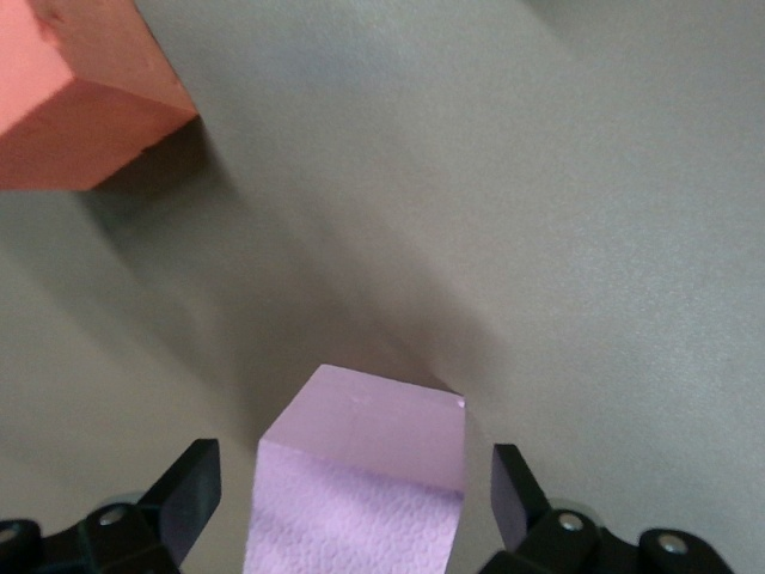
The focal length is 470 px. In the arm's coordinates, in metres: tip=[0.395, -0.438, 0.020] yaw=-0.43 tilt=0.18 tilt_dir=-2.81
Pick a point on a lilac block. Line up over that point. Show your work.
Lilac block: pixel (360, 471)
Spot straight below the gripper: (357, 467)
Error right in the image ≈ 0.008 m
Error up in the image ≈ 0.021 m
Image right, in the arm's axes = (cos(yaw), sin(yaw)) = (cos(-0.43), sin(-0.43)) = (0.909, -0.417)
Image up, in the arm's axes = (-sin(yaw), cos(yaw)) = (0.417, 0.909)
Move = error right × image right + error up × image up = 0.008 × (0.909, -0.417) + 0.021 × (0.417, 0.909) = (0.016, 0.016) m
Goal = tip + move = (0.395, -0.438) + (0.016, 0.016) = (0.411, -0.422) m
Length of the move = √(0.016² + 0.016²) = 0.023 m
Lined up before the move (within 0.02 m)? 0.023 ≥ 0.02, so no
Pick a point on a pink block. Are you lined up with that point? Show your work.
Pink block: pixel (91, 92)
Spot straight below the gripper: (357, 467)
Error right in the image ≈ -0.067 m
Error up in the image ≈ 0.124 m
Image right, in the arm's axes = (cos(yaw), sin(yaw)) = (cos(-0.43), sin(-0.43)) = (0.909, -0.417)
Image up, in the arm's axes = (-sin(yaw), cos(yaw)) = (0.417, 0.909)
Move = error right × image right + error up × image up = -0.067 × (0.909, -0.417) + 0.124 × (0.417, 0.909) = (-0.009, 0.141) m
Goal = tip + move = (0.395, -0.438) + (-0.009, 0.141) = (0.386, -0.297) m
Length of the move = √((-0.009)² + 0.141²) = 0.141 m
Lined up (within 0.02 m)? 0.141 ≥ 0.02, so no
